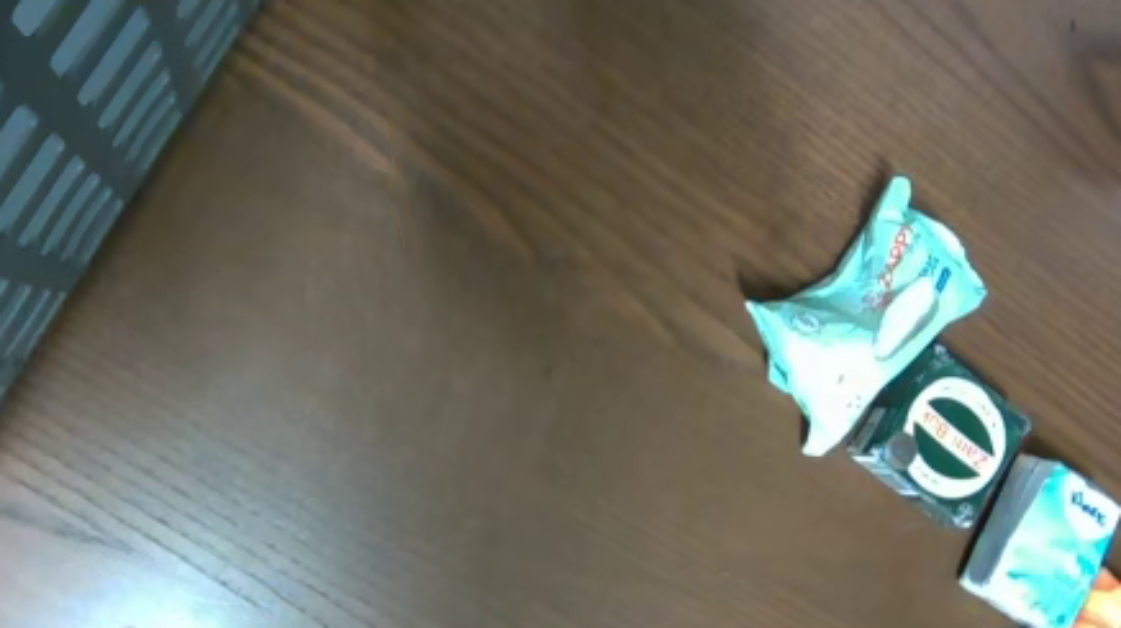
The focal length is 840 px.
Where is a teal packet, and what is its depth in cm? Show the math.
Location: (855, 324)
Endpoints: (777, 386), (952, 236)
Size in the image = sqrt((952 - 777)^2 + (386 - 236)^2) = 230 px
True size: about 10.8 cm
Depth = focal length * true size / size in the image = 840 * 10.8 / 230 = 39.4 cm
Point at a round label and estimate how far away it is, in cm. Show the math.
Location: (952, 421)
Endpoints: (954, 378), (954, 498)
Size in the image = 498 - 378 = 120 px
True size: about 5.6 cm
Depth = focal length * true size / size in the image = 840 * 5.6 / 120 = 39.2 cm
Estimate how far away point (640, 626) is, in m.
0.38
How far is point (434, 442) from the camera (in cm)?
35.3
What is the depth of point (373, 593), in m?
0.35
